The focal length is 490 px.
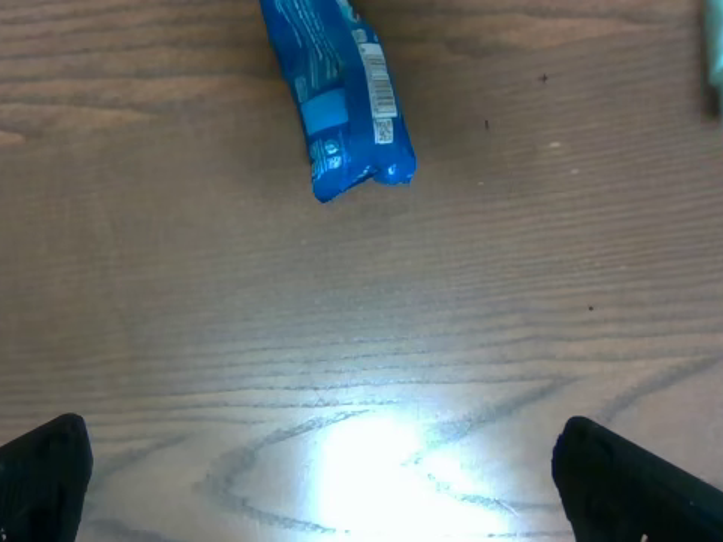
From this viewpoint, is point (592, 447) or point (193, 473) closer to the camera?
point (592, 447)

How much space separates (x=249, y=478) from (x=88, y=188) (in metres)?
0.19

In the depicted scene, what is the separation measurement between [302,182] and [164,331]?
0.12 m

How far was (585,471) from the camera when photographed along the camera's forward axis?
8.9 centimetres

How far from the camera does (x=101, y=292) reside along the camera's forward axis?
0.878 ft

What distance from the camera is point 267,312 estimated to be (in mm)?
272

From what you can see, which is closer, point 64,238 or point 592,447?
point 592,447

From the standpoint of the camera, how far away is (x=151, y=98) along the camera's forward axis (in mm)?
262

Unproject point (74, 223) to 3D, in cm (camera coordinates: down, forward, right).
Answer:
(-2.7, 26.4, -16.3)

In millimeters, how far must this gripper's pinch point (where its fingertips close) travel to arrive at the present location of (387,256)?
185

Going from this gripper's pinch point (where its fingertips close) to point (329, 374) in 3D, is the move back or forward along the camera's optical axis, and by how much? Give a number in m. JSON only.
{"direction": "forward", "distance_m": 0.181}

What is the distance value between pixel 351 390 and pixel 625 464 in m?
0.21

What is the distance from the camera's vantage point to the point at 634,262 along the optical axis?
278mm

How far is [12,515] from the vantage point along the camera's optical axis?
72mm

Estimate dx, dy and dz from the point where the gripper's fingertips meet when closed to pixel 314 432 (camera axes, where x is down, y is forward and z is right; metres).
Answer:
(0.059, 0.183, -0.018)

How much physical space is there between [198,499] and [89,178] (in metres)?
0.20

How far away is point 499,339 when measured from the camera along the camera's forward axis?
0.913 ft

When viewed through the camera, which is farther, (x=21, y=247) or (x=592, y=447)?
(x=21, y=247)

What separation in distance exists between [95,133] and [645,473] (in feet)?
0.94

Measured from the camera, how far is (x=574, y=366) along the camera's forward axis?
0.921ft

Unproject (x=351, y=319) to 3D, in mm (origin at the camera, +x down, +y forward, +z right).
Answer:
(27, 275, -6)

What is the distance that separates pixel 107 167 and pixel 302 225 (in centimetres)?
11.4

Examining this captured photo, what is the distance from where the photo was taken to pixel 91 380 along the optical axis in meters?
0.27

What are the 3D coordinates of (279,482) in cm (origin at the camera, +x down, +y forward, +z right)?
(12.3, 27.9, -4.8)

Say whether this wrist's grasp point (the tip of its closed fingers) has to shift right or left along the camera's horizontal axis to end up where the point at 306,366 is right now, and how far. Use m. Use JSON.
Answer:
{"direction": "left", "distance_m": 0.022}
